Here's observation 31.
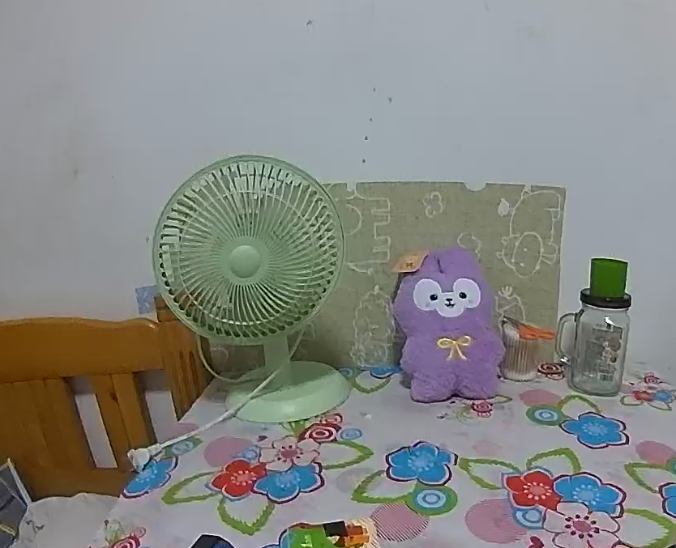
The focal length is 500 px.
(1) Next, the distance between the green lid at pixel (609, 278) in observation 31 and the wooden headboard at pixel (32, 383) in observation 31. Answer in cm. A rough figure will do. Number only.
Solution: 98
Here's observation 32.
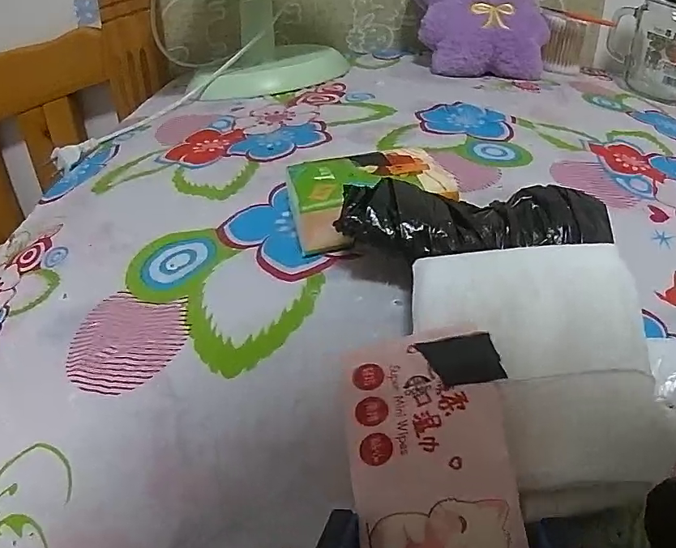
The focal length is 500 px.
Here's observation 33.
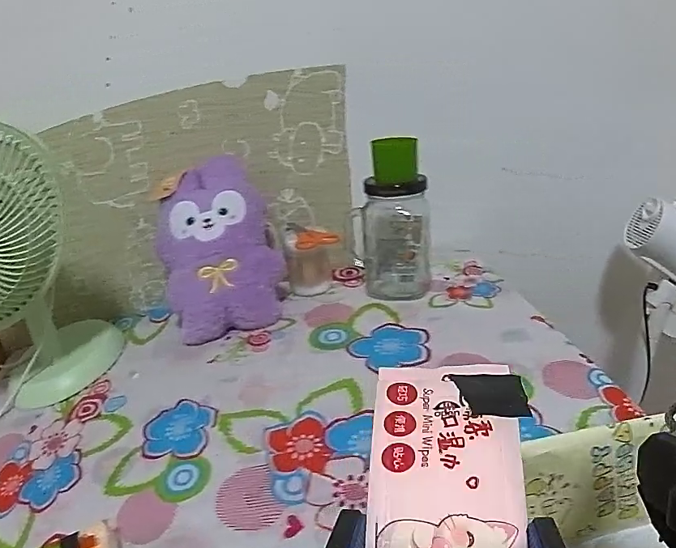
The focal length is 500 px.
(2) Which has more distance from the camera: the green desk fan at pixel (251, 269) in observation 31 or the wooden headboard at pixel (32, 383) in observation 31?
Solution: wooden headboard
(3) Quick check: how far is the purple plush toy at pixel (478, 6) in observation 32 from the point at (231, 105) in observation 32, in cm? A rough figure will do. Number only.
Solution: 26
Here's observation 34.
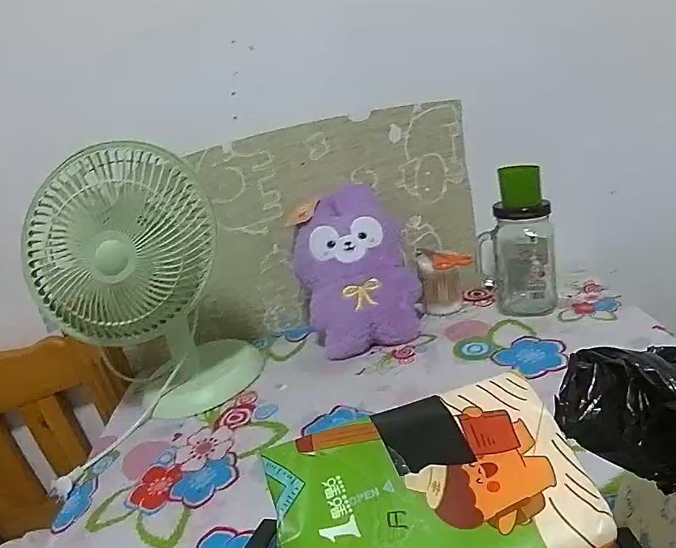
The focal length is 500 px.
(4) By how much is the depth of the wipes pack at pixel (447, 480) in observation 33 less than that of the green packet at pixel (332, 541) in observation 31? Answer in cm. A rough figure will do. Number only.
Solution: 23
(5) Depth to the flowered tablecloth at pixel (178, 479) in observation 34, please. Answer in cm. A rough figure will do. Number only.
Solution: 44
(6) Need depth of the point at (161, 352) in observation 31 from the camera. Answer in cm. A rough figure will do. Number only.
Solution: 77
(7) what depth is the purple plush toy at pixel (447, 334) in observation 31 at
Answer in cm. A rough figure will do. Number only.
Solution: 63
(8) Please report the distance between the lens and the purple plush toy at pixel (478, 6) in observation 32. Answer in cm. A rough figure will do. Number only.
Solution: 45
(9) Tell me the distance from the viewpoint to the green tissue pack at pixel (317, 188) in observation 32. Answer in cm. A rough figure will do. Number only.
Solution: 22
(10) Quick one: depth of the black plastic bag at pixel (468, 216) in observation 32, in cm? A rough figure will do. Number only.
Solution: 19
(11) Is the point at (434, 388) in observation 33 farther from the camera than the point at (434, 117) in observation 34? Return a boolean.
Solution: False
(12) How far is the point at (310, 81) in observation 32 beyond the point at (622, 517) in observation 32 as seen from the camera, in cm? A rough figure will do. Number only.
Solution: 36
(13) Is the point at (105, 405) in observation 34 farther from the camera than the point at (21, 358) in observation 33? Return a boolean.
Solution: True
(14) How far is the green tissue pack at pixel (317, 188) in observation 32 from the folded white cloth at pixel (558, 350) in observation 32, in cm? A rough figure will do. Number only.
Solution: 13
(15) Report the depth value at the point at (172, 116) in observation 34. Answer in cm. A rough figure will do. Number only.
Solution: 65
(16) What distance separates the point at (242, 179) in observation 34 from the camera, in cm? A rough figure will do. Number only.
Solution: 68
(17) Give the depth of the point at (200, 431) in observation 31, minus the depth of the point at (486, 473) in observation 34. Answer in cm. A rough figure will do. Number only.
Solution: 50
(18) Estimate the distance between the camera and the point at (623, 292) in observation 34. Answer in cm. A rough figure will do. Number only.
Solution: 74
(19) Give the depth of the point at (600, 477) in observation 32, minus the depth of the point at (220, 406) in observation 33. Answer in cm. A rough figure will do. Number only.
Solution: -34
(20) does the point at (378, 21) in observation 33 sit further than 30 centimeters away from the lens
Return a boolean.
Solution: True
